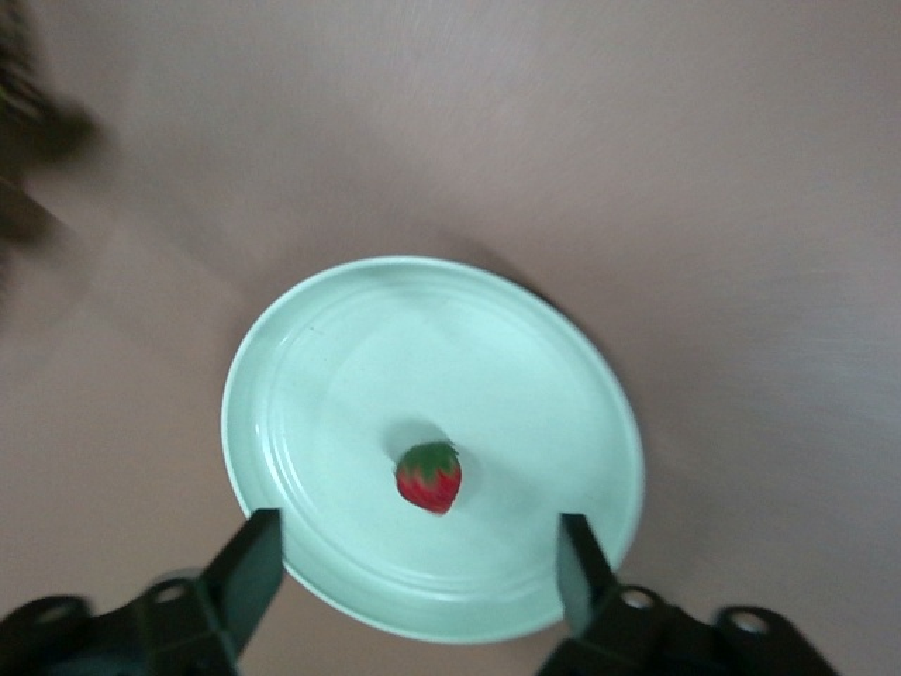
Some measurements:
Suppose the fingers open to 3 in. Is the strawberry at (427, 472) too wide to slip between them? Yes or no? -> No.
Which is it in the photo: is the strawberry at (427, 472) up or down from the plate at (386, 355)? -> Down.
